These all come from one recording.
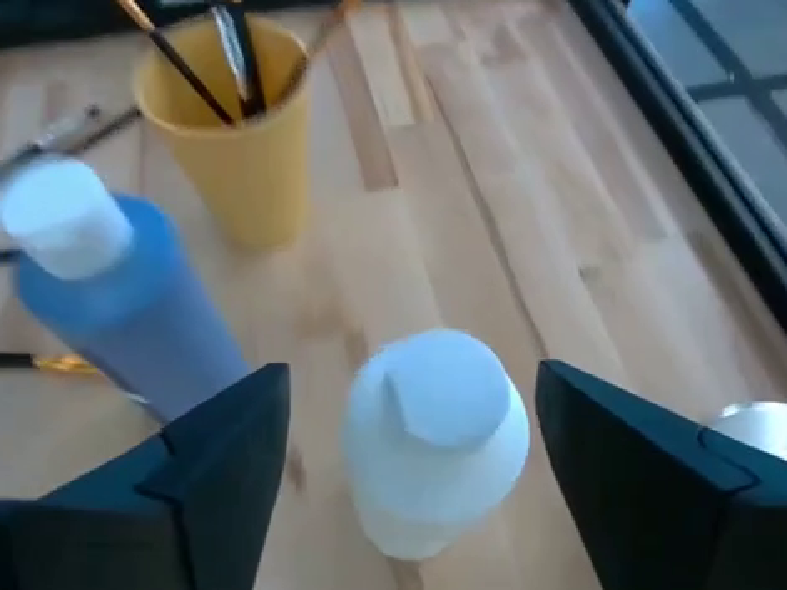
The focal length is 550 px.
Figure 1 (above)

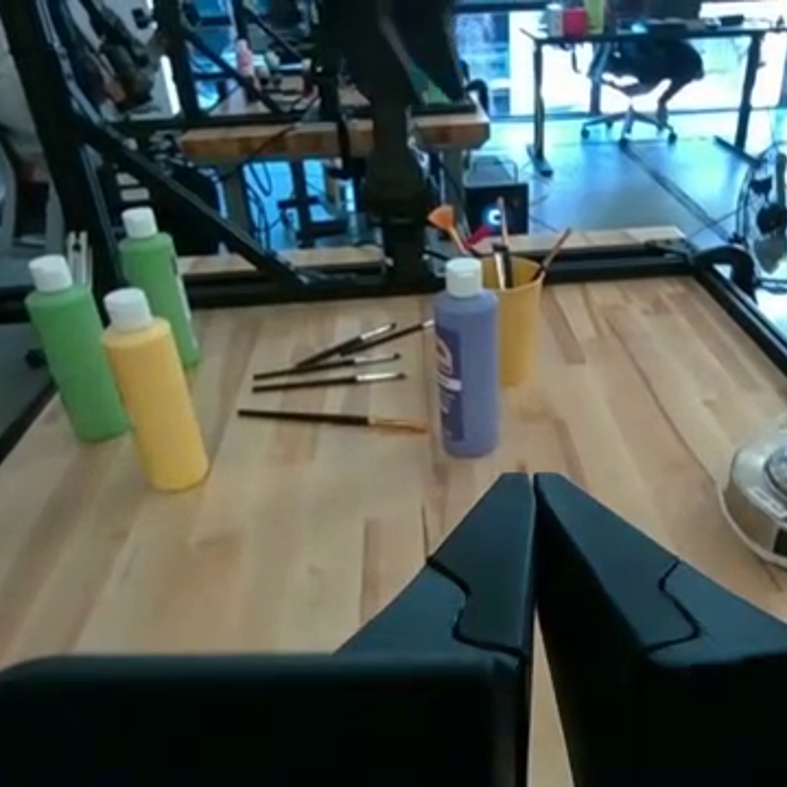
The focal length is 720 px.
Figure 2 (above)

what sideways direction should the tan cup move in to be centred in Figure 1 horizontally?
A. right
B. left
A. right
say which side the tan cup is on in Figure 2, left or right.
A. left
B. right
B. right
